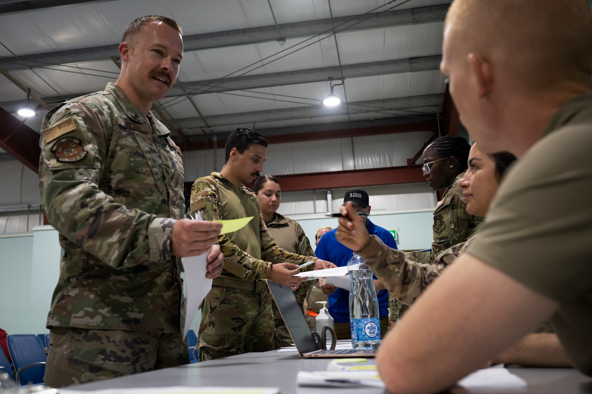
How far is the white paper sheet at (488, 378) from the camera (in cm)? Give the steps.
Edge pixels: (457, 383), (526, 382)
Physical size ≈ 11.8 cm
Size in the image = √((526 - 457)² + (383 - 382)²) = 69 px
Focal length ≈ 440 px
Distance = focal length · physical size / size in the image = 440 · 11.8 / 69 = 75.2 cm
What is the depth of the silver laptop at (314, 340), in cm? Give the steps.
Edge pixels: (267, 280), (372, 357)
Physical size ≈ 44.1 cm
Size in the image = √((372 - 267)² + (357 - 280)²) = 130 px
Distance = focal length · physical size / size in the image = 440 · 44.1 / 130 = 149.3 cm
